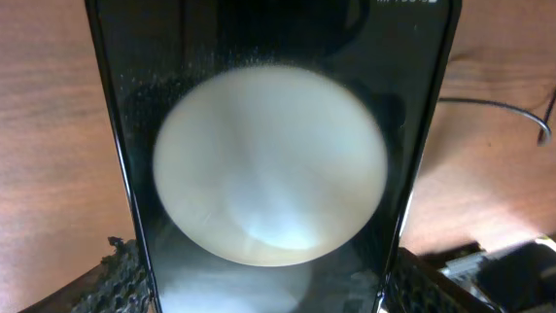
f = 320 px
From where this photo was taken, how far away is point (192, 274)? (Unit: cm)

Approximately 9.4 cm

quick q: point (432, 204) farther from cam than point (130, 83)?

Yes

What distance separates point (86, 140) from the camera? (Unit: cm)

Approximately 21.2 cm

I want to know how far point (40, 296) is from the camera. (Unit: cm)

Approximately 28.1 cm

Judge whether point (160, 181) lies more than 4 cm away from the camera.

Yes

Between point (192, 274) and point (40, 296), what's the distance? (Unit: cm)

Approximately 28.2 cm

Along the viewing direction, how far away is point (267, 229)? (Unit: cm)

Approximately 8.5 cm

